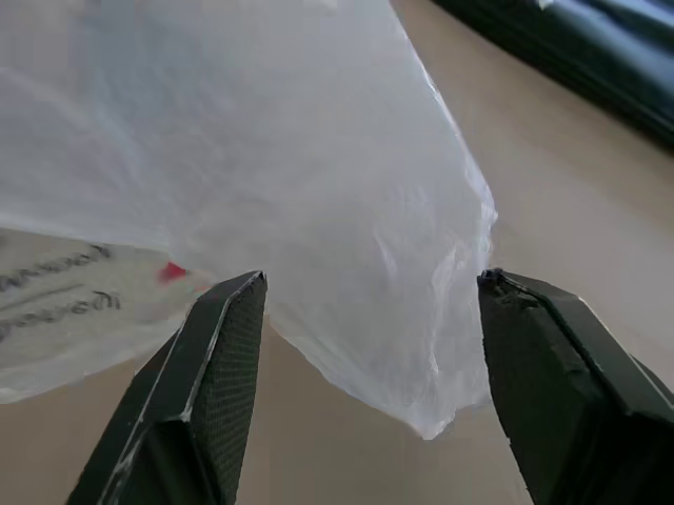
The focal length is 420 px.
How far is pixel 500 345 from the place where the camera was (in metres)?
0.089

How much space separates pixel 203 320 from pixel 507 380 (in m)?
0.061

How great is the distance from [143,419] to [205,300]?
0.025 metres

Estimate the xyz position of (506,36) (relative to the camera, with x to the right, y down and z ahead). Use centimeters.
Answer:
(13.7, -17.8, 32.9)

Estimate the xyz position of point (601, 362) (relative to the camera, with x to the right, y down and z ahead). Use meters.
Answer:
(0.040, 0.016, 0.062)

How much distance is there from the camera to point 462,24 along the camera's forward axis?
1.180ft

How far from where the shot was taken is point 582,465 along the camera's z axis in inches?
2.47

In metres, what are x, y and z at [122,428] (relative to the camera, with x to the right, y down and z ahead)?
(-0.030, 0.024, 0.059)

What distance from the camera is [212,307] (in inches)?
2.99

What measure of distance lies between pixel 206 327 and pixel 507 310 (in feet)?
0.194

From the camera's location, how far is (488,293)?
9.9 centimetres

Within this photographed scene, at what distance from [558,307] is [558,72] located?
0.319m

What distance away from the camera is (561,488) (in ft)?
0.218

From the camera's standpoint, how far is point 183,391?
60 mm

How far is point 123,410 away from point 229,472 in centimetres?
2.2

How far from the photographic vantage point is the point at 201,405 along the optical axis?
6.1 cm

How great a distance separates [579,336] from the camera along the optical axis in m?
0.066
